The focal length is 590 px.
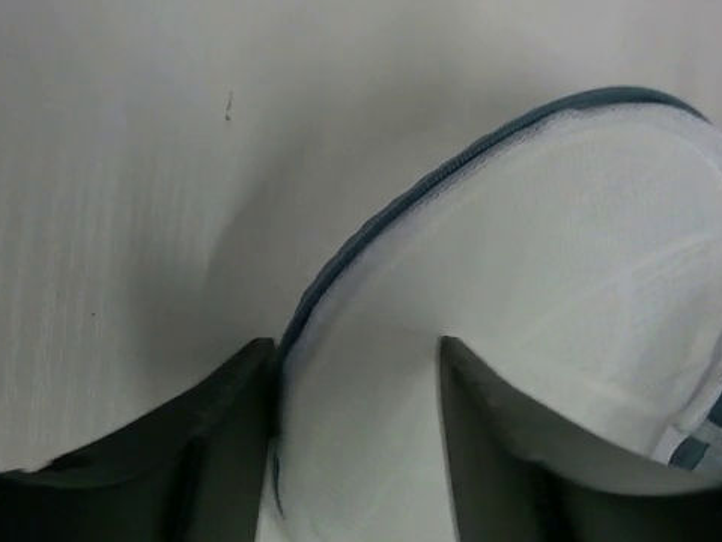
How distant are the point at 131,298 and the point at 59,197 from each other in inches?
1.04

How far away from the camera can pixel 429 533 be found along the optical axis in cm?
16.8

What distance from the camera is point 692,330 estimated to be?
18.0 cm

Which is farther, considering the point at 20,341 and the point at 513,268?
the point at 513,268

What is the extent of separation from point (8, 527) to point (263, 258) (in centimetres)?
10.5

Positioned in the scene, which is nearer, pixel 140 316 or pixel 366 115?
pixel 140 316

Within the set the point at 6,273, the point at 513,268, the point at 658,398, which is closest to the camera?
the point at 6,273

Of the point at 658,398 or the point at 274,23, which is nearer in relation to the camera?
the point at 274,23

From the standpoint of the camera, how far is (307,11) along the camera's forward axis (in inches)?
5.61

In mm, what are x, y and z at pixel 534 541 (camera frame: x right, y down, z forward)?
(20, 31, 67)

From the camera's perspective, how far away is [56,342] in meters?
0.125

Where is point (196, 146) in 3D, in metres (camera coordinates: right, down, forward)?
(-0.038, -0.028, 0.134)

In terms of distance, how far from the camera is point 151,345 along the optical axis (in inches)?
5.32

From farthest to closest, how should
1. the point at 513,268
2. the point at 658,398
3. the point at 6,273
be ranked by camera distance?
the point at 658,398
the point at 513,268
the point at 6,273

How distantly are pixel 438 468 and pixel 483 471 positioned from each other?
0.074 m

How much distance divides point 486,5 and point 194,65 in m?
0.086

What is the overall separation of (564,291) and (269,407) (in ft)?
0.268

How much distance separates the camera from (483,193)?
132 mm

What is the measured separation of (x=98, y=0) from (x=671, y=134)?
13.6 cm

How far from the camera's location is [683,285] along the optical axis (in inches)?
6.77

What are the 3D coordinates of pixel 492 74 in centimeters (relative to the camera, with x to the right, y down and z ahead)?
(3.8, -5.7, 17.1)

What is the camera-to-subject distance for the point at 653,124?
0.468 ft

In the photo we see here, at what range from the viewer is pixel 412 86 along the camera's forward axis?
15.9 centimetres
